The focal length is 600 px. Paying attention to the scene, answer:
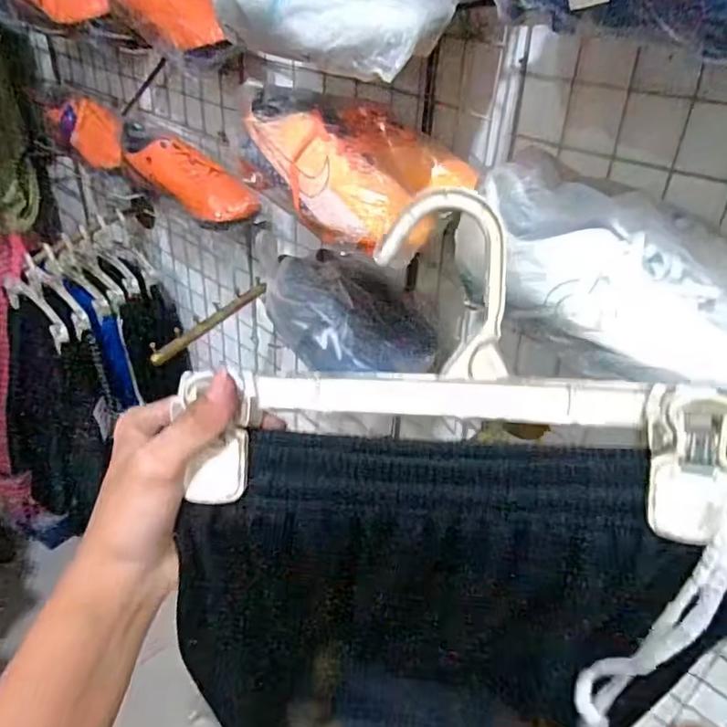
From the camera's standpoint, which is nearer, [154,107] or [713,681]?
[713,681]

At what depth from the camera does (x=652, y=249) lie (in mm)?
391

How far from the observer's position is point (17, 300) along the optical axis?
1.125 m

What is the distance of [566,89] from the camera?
520 mm

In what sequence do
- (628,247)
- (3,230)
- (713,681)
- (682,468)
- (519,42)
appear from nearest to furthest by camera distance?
(682,468), (628,247), (519,42), (713,681), (3,230)

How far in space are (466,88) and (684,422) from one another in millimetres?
444

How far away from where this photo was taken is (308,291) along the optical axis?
67.4 centimetres

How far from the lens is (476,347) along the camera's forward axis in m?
0.265

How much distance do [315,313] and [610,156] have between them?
1.072 feet

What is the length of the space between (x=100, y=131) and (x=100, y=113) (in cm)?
2.8

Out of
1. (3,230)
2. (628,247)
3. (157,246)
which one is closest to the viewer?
(628,247)

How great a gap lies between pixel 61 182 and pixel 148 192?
2.172 ft

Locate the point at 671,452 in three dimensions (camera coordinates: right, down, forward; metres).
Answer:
(0.122, 0.035, 0.236)

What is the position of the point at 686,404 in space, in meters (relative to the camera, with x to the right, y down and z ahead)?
(0.127, 0.016, 0.234)

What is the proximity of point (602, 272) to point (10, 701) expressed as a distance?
15.74 inches

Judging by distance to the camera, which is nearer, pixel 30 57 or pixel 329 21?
pixel 329 21

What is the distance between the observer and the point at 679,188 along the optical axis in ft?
1.589

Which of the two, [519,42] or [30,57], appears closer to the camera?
[519,42]

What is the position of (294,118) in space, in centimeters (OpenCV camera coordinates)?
(-6.2, -22.1, 53.6)

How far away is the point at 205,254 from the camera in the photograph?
41.61 inches

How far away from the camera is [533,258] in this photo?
418 mm

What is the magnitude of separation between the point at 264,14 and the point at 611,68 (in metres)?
0.285

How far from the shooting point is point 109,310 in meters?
1.059
